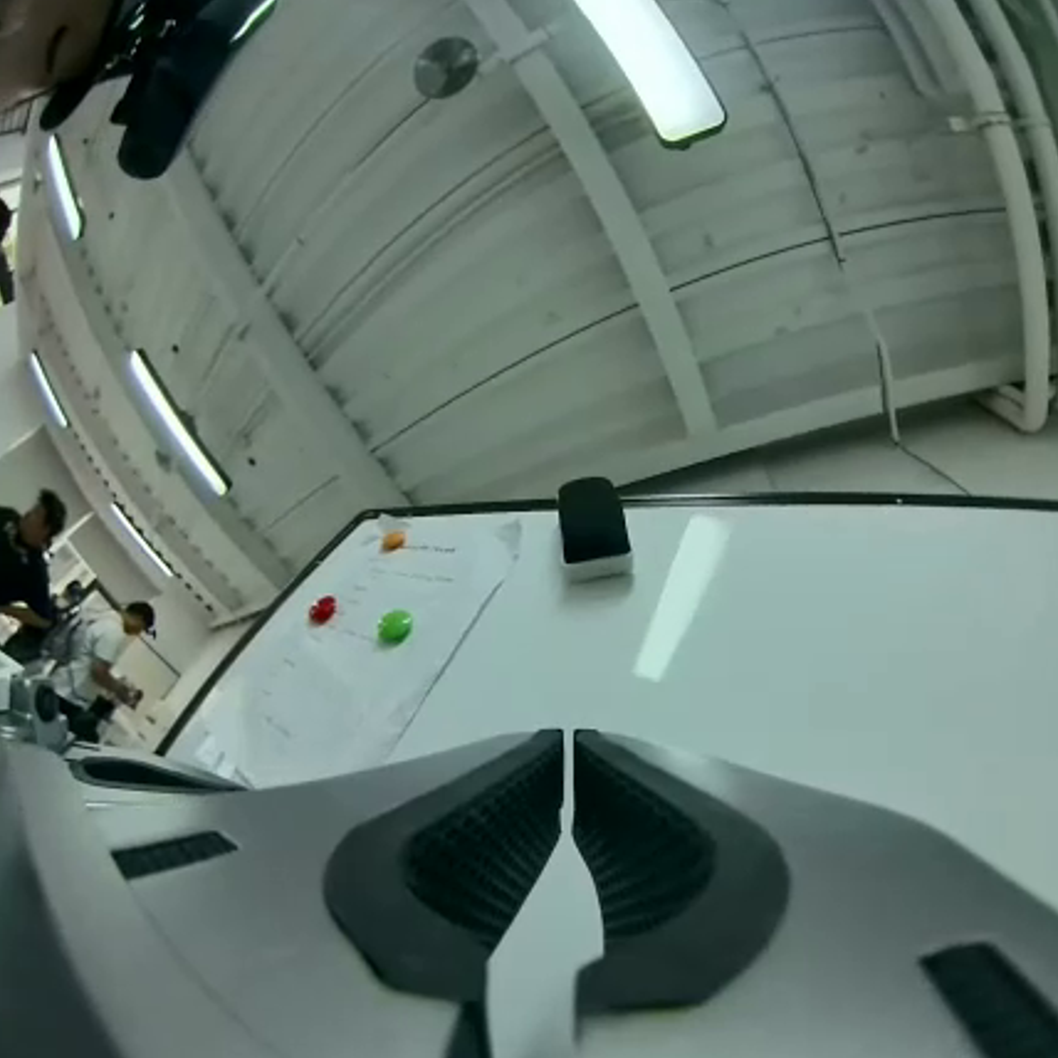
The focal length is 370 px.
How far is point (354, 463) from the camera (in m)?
1.819
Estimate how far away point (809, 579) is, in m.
0.242
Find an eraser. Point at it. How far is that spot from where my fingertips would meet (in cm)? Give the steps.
Where the fingertips would meet: at (547, 716), depth ≈ 10.7 cm
Eraser: at (594, 522), depth ≈ 28.7 cm
Forward = object depth - fingertip depth = 28.7 - 10.7 = 18.0 cm
Right of the fingertips ≈ 2.6 cm
Down from the fingertips ≈ -6.7 cm
Total distance = √(forward² + right² + down²) = √(18.0² + 2.6² + (-6.7)²) = 19.4 cm
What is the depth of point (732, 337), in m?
1.189
